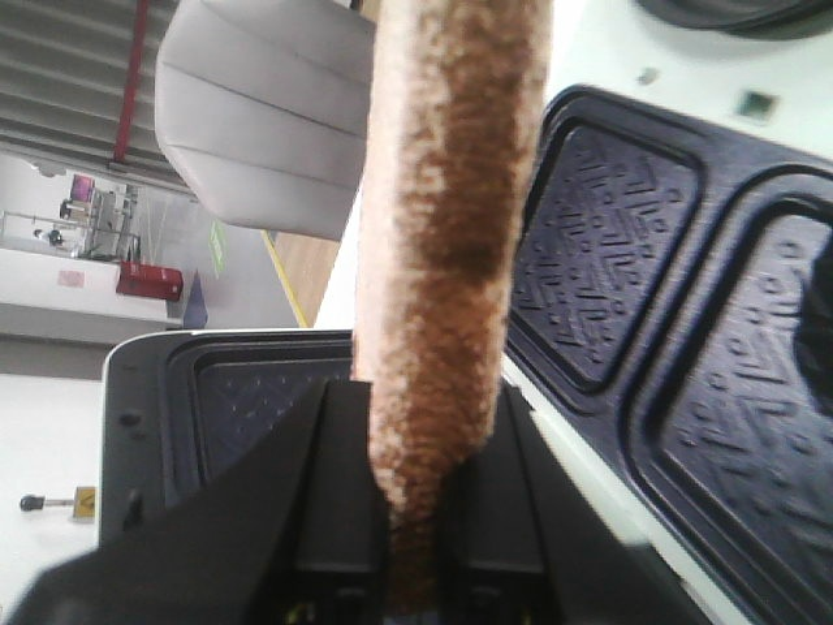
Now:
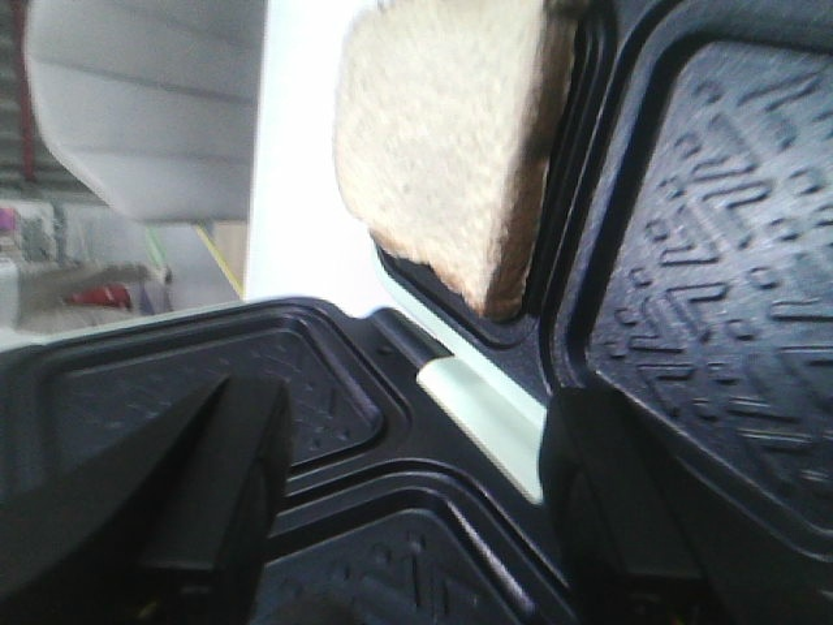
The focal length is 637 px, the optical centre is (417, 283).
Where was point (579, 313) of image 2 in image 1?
[660, 400]
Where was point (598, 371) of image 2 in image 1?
[668, 452]
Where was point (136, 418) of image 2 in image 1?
[273, 416]
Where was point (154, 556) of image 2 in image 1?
on the gripper
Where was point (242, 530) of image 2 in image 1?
on the gripper
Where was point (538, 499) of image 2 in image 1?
hidden
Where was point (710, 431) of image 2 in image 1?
[759, 519]
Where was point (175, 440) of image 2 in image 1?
on the gripper
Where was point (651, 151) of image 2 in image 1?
[743, 282]
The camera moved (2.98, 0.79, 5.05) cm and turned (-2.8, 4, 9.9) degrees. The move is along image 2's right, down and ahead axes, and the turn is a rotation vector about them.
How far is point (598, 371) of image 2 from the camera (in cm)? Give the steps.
In image 1: (668, 452)
Lens distortion: small
Without the rotation = (668, 452) rotated by (2.8, -4, -9.9) degrees = (637, 375)
Disparity in x = 637 - 598 = 39 px
Pixels from centre = 637 - 417 = 220 px
Depth = (focal length · move right - pixels from centre · move ahead) / disparity = (637 · 2.98 - 220 · 5.05) / 39 = (1898.26 - 1111) / 39 = 787.26 / 39 = 20.2 cm
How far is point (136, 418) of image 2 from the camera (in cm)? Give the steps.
In image 1: (273, 416)
Lens distortion: small
Without the rotation = (273, 416) rotated by (2.8, -4, -9.9) degrees = (250, 413)
Disparity in x = 250 - 136 = 114 px
Pixels from centre = 250 - 417 = -167 px
Depth = (focal length · move right - pixels from centre · move ahead) / disparity = (637 · 2.98 - (-167) · 5.05) / 114 = (1898.26 - (-843.35)) / 114 = 2741.61 / 114 = 24.0 cm
